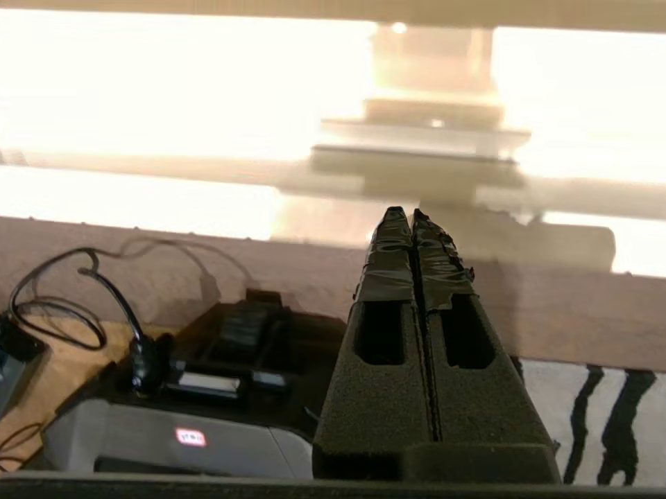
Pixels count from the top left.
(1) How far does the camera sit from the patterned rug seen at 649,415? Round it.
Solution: Depth: 25 in.
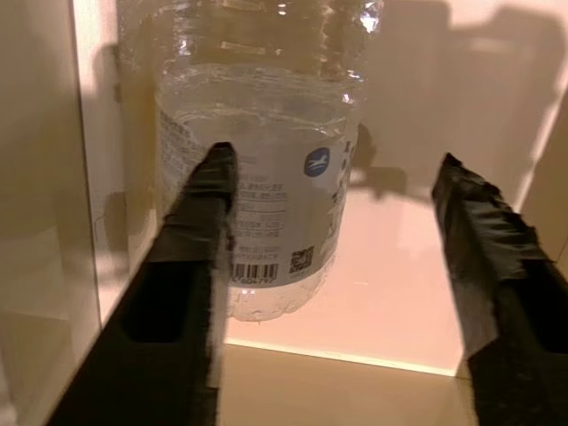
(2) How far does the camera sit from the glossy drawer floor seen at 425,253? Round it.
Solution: Depth: 10 in.
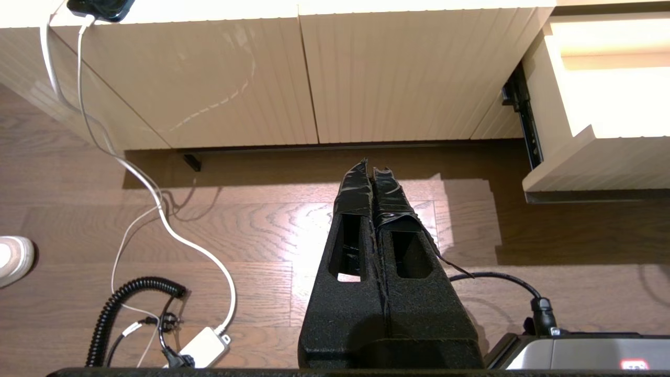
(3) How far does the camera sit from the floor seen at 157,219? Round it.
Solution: Depth: 32 in.
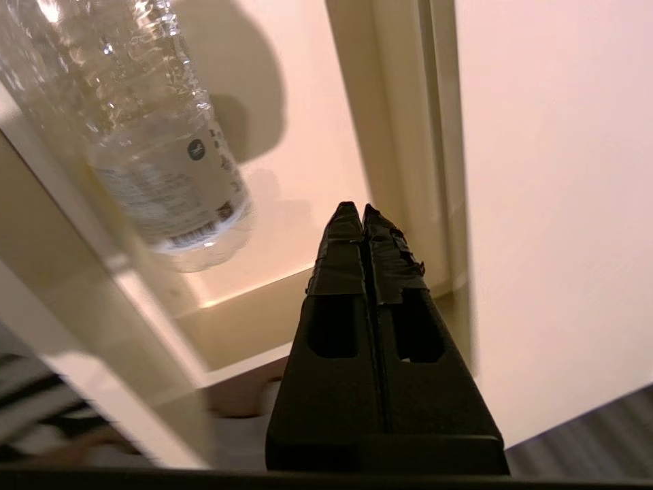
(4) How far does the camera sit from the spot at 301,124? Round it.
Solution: Depth: 11 in.
